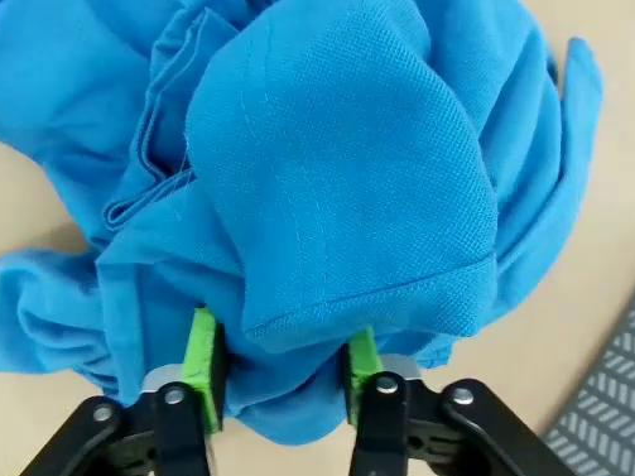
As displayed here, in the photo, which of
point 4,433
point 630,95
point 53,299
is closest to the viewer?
point 53,299

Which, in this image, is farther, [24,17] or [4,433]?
[4,433]

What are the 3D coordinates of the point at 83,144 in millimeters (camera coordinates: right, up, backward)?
(-88, 35, -155)

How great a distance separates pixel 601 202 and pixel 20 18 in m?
0.34

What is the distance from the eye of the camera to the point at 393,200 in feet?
0.35

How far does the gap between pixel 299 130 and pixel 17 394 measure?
24.6 cm

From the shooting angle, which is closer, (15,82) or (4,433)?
(15,82)

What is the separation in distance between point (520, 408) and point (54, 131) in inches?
12.31

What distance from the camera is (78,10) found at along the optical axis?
0.433 feet

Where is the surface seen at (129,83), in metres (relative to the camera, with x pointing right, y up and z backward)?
(-0.067, 0.055, -0.148)

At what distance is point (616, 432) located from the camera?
0.23 m

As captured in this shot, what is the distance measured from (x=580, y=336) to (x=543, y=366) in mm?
36

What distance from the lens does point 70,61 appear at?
0.14 metres

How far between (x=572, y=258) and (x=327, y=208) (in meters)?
0.23

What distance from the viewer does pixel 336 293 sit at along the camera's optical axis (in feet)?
0.37

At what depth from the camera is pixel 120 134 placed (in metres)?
0.15

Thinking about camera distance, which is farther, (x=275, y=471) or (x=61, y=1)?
(x=275, y=471)

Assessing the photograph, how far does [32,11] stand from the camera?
0.13m

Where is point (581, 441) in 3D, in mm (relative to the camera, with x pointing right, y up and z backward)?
(178, -136, -251)

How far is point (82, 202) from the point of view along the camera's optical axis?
0.538ft

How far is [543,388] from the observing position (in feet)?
0.92

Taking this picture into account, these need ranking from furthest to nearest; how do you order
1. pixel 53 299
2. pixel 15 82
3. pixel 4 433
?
1. pixel 4 433
2. pixel 53 299
3. pixel 15 82

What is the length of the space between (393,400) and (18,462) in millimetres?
270
